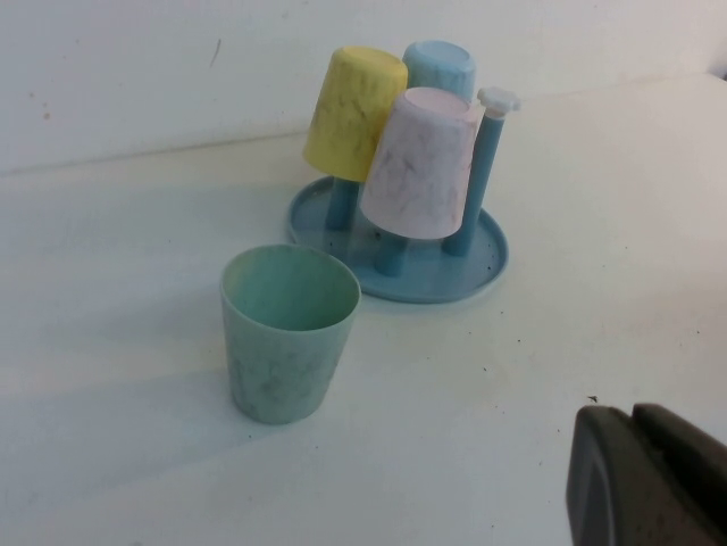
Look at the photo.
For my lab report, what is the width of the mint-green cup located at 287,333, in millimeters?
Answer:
The mint-green cup located at 287,333: about 64 mm.
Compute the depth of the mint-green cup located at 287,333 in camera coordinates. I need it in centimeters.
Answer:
Its depth is about 33.2 cm.
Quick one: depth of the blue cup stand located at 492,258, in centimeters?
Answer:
About 55.2 cm from the camera.
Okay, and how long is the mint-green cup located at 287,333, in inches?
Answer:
around 4.0 in
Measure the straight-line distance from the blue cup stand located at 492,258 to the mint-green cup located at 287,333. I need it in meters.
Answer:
Approximately 0.265 m.
